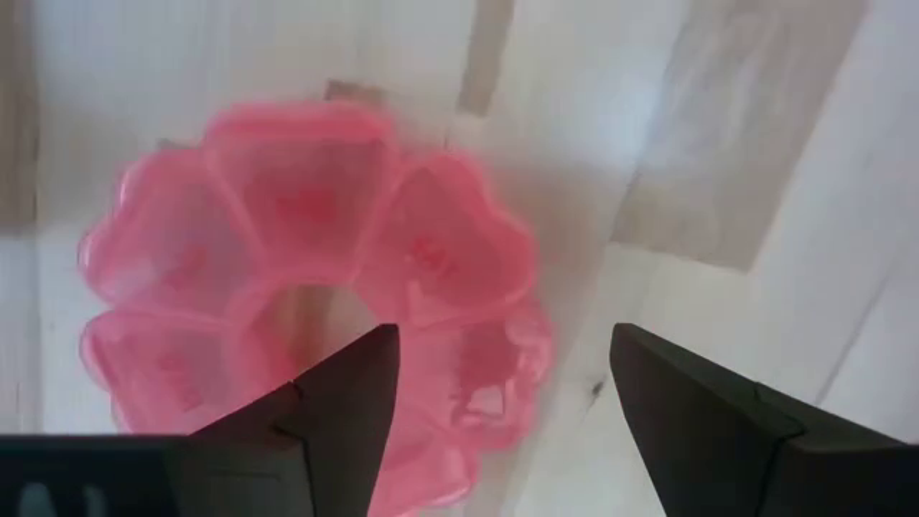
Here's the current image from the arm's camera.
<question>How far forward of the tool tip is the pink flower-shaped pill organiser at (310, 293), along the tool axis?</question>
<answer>approximately 31 millimetres</answer>
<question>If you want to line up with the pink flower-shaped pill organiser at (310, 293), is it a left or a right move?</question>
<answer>left</answer>
